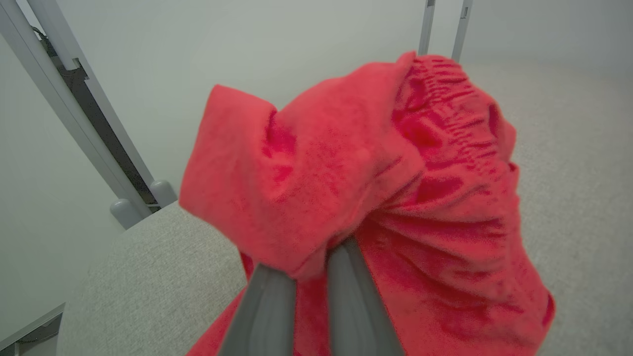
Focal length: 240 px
Q: what is distance of pixel (194, 240) to the camera
Answer in a sentence.
A: The camera is separated from pixel (194, 240) by 23.5 cm.
Q: Distance from pixel (229, 108) to pixel (194, 240)? Answer in a sentence.
A: Between pixel (194, 240) and pixel (229, 108), the distance is 19.4 cm.
Q: From this vantage point, how far off is pixel (136, 64)? Answer in a sentence.
A: The z-distance from the camera to pixel (136, 64) is 41.2 cm.
Q: Tell me the distance between pixel (357, 15) and pixel (136, 64). Answer in a sentence.
A: The Euclidean distance from pixel (357, 15) to pixel (136, 64) measures 57.6 cm.
Q: Please determine how far apart pixel (284, 30) and pixel (290, 37) are. Answer in a sentence.
A: The estimated distance from pixel (290, 37) to pixel (284, 30) is 2.3 cm.
Q: pixel (357, 15) or pixel (229, 108) nearer to camera
Answer in a sentence.
A: Checking pixel (357, 15) against pixel (229, 108), the one with less depth is pixel (229, 108).
Q: how much farther is pixel (284, 30) compared to pixel (507, 86)
Answer in a sentence.
A: From the camera, pixel (284, 30) is more distant than pixel (507, 86) by 11.6 cm.
Q: Find the depth of pixel (290, 37). Answer in a sentence.
A: The distance from the camera to pixel (290, 37) is 58.0 cm.
